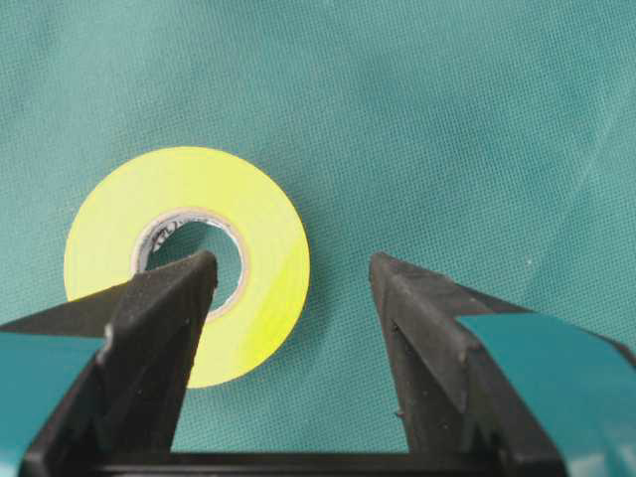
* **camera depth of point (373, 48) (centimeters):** 22.6
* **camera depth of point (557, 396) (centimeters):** 7.9
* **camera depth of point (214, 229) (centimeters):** 21.5
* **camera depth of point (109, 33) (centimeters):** 21.7
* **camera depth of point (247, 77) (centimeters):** 22.1
